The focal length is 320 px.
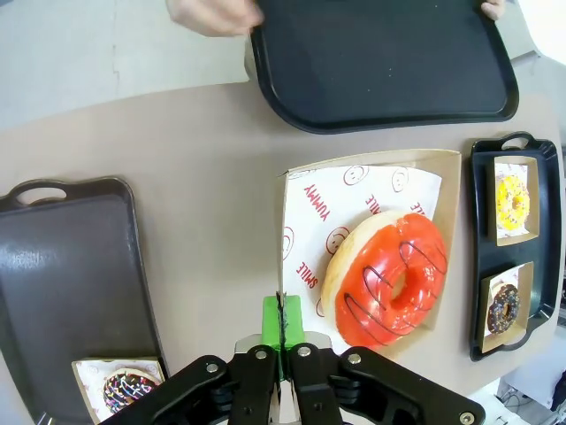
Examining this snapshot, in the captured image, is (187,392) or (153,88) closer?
(187,392)

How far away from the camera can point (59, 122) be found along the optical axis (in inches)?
13.55

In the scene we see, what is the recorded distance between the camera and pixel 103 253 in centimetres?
36.5

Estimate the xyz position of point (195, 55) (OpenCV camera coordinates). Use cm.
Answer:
(-34.0, -63.0, 111.2)

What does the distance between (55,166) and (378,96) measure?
1.321 feet

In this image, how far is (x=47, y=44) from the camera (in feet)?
3.20

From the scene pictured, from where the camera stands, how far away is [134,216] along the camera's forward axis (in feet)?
1.16

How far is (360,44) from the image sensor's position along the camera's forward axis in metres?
0.28

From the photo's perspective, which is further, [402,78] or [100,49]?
[100,49]

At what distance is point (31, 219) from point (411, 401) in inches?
18.43

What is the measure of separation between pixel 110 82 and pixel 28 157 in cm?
90.4

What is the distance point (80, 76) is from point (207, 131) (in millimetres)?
1075

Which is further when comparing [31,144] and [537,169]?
[537,169]

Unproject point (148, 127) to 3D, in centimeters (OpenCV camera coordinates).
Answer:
(-17.0, -11.3, 36.8)

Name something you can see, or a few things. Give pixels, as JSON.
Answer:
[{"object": "red donut", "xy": [389, 279]}]

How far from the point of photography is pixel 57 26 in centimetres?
97.5

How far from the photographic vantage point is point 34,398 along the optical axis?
34.9 centimetres

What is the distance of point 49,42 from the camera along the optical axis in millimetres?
976
